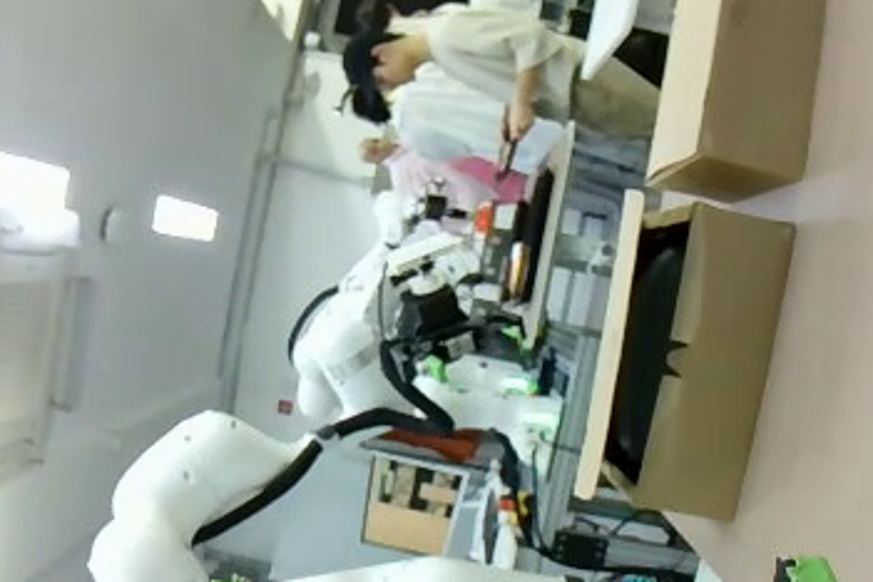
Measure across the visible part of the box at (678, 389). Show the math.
Physical size ≈ 23.2 cm
Endpoints: (658, 505), (711, 208)
Size in pixels = √((711 - 658)² + (505 - 208)²) = 302 px
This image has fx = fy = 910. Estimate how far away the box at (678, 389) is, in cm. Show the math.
Depth = focal length × physical size / size in pixels = 910 × 23.2 / 302 = 69.9 cm
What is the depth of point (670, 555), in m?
2.52
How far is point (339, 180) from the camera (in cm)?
592.6
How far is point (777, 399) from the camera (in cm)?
65.3
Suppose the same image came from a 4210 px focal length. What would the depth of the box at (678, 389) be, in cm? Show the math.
Depth = focal length × physical size / size in pixels = 4210 × 23.2 / 302 = 323.4 cm
